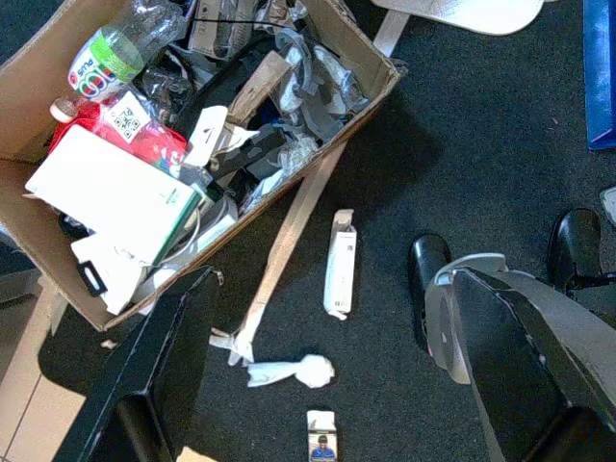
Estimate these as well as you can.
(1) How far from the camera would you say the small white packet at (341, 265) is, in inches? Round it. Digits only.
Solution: 24
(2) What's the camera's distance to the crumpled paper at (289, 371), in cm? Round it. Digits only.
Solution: 63
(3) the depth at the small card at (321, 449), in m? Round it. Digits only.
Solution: 0.63
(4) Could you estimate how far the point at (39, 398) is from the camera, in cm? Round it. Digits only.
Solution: 69
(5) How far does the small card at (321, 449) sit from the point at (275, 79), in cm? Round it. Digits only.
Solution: 58
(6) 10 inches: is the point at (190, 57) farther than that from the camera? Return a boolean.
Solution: true
